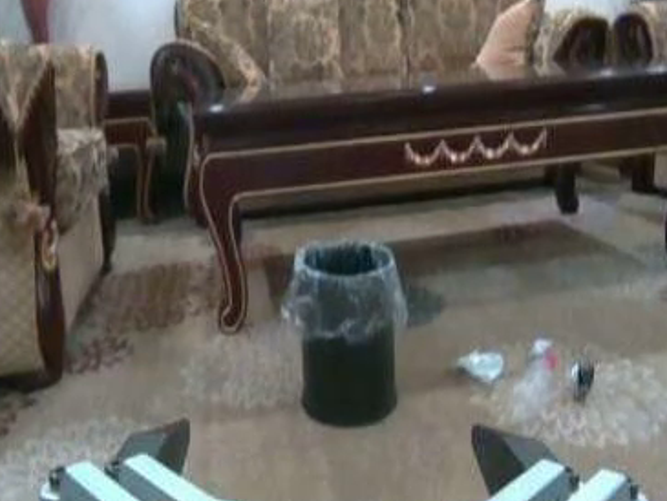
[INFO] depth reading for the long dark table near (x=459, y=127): 176 centimetres
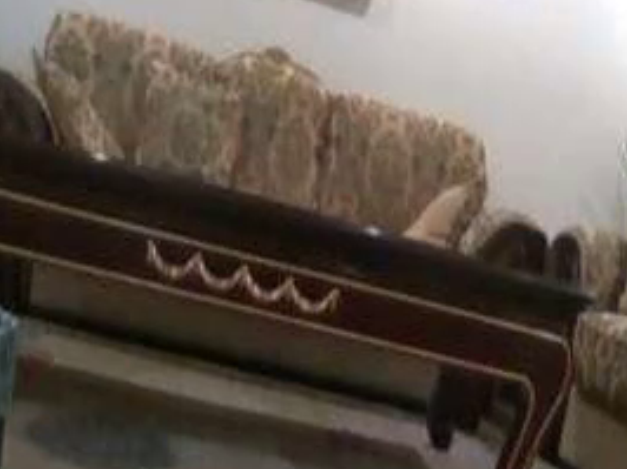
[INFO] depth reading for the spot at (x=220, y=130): 333 centimetres
